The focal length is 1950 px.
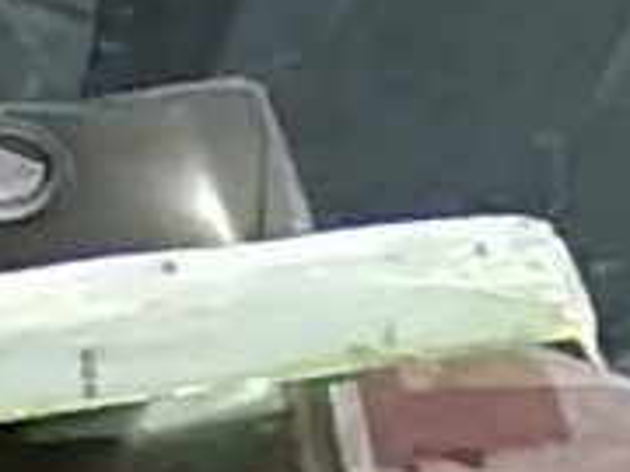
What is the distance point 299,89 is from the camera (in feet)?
5.416

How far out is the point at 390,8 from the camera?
63.62 inches

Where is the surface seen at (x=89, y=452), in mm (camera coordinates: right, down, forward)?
(-101, 97, 867)

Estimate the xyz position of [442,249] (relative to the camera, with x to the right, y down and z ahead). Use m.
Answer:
(0.051, 0.006, 0.785)

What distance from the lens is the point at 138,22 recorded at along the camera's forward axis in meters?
1.622

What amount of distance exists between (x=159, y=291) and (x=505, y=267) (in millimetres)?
137

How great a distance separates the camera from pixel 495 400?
2.851 feet

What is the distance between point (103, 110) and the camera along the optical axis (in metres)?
0.866

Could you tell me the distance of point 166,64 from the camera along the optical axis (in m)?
1.634

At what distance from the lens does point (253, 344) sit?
2.471 ft

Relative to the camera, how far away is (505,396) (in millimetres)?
872

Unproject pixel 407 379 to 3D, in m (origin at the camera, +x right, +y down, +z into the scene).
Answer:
(0.042, 0.065, 0.885)

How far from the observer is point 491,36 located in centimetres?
160.1
